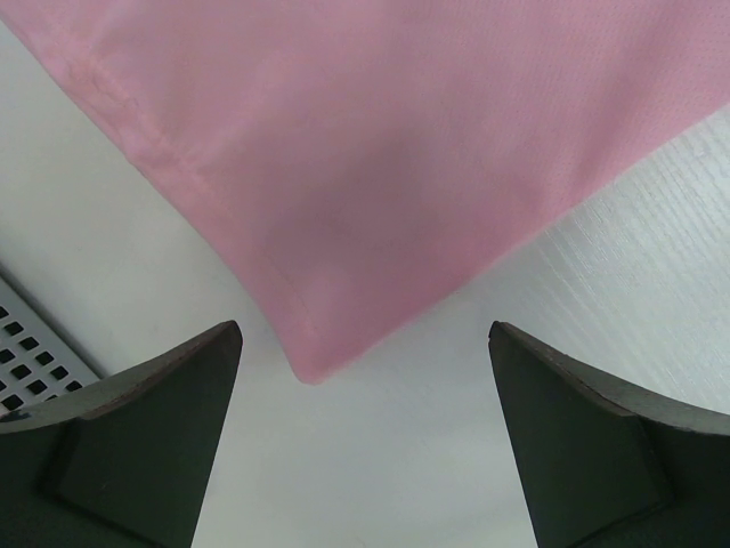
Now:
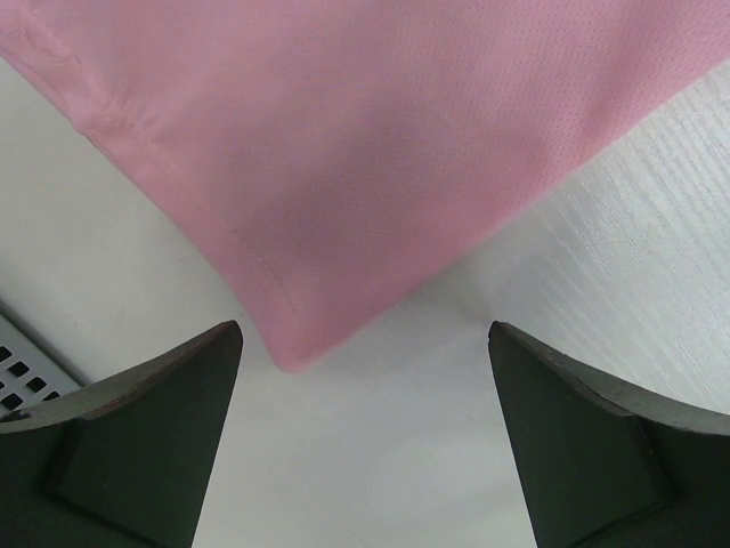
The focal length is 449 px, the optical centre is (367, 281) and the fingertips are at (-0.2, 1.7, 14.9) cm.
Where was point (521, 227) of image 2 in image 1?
[521, 259]
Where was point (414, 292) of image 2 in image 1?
[424, 314]
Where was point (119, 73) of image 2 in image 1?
[171, 115]
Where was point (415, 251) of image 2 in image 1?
[425, 278]
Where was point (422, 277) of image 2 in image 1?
[431, 302]
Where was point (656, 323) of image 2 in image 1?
[643, 349]
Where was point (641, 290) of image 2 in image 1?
[629, 319]
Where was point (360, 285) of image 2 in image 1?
[375, 306]
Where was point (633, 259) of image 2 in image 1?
[622, 291]
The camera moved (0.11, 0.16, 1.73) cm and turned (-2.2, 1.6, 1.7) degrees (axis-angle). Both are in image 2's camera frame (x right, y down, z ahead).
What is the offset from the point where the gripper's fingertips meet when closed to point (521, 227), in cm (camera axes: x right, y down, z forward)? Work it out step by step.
Same point in image 1: (521, 259)
Lens distortion: small
With the camera's turn undone = (521, 259) rotated by (2.2, -1.6, -1.7) degrees = (507, 238)
Shift in x = 507 - 521 = -14 px
Pixels from centre = 507 - 367 = 140 px
Depth = (focal length · move right - pixels from centre · move ahead) / shift = (449 · 0.11 - 140 · 1.73) / (-14) = (49.39 - 242.2) / (-14) = -192.81 / (-14) = 13.8 cm
Right of the camera = (x - centre x) · depth / focal length = (521 - 367) · 13.8 / 449 = 4.7 cm
Down from the camera = (y - centre y) · depth / focal length = (227 - 281) · 13.8 / 449 = -1.7 cm
From the fingertips = (right, down, depth) - fingertips = (4.7, -1.7, 13.8) - (-0.2, 1.7, 14.9) = (4.9, -3.4, -1.1) cm
If I closed now, would that point be between the fingertips? no
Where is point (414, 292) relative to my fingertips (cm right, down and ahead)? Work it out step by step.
Same point in image 1: (424, 314)
Lens distortion: small
With the camera's turn undone = (424, 314) rotated by (2.2, -1.6, -1.7) degrees = (412, 295)
Shift in y = 295 - 292 = 3 px, too small to triangulate
Estimated depth ≈ 15.6 cm
Right of the camera = (x - centre x) · depth / focal length = (414 - 367) · 15.6 / 449 = 1.6 cm
Down from the camera = (y - centre y) · depth / focal length = (292 - 281) · 15.6 / 449 = 0.4 cm
From the fingertips = (right, down, depth) - fingertips = (1.6, 0.4, 15.6) - (-0.2, 1.7, 14.9) = (1.8, -1.3, 0.7) cm
If I closed now, would that point be between the fingertips? maybe
